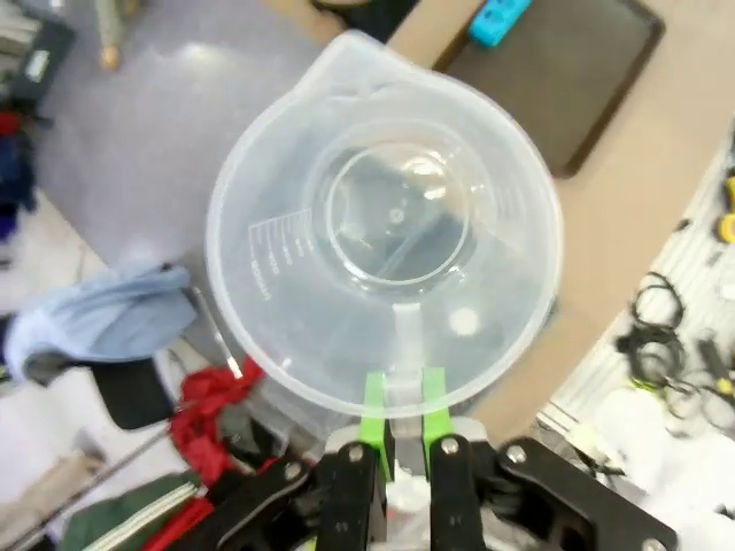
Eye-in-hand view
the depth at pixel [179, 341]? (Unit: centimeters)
187.6

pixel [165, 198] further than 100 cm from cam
yep

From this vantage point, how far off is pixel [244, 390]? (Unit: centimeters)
174.4

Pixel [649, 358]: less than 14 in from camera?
nope

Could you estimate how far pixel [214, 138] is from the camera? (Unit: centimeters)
166.9

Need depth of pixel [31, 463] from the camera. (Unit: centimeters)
243.5

